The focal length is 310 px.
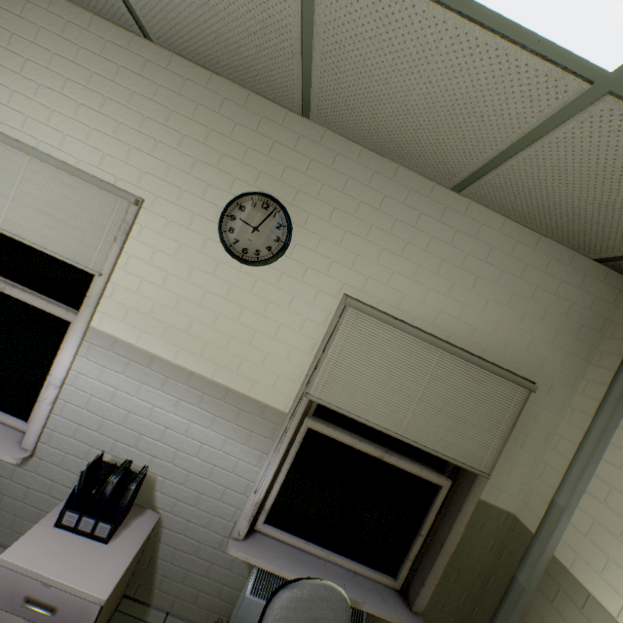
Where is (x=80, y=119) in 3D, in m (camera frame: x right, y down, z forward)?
(-1.38, -1.15, 1.86)

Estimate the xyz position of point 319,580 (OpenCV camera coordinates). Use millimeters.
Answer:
(37, 1194, 1382)

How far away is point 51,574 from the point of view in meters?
1.41

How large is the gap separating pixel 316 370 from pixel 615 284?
199 cm

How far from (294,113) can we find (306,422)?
1962 mm

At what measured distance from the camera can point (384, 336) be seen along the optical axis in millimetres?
1912

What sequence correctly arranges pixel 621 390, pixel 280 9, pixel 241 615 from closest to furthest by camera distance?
pixel 280 9
pixel 621 390
pixel 241 615

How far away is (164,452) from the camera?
1969 mm

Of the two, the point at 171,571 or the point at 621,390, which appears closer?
the point at 621,390

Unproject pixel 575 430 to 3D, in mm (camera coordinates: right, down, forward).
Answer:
(1628, 735, 1919)

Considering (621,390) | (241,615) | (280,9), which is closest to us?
(280,9)

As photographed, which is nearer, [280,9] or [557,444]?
[280,9]

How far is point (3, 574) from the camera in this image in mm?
1396

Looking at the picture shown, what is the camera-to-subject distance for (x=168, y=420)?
1960mm

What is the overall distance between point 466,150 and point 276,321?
1.36 meters

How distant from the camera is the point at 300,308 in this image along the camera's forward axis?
6.39 ft

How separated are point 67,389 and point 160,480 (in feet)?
2.65

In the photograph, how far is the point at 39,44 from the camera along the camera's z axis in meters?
1.83

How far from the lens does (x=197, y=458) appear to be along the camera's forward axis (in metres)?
1.98

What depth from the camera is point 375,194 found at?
1926 mm

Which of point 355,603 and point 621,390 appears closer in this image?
point 621,390

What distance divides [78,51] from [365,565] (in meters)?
3.76

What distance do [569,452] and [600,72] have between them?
1.97 m
